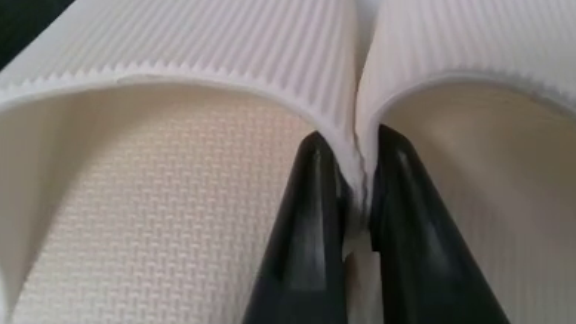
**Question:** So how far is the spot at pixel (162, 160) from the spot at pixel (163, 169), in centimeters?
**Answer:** 0.3 cm.

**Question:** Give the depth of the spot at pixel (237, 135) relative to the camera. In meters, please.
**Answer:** 0.148 m.

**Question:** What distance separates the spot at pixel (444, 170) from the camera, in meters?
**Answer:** 0.142 m.

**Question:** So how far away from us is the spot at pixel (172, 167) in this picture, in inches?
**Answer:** 6.0 in.

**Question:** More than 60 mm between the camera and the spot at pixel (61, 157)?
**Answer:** Yes.

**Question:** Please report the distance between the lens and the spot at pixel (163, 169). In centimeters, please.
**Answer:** 15.2 cm.

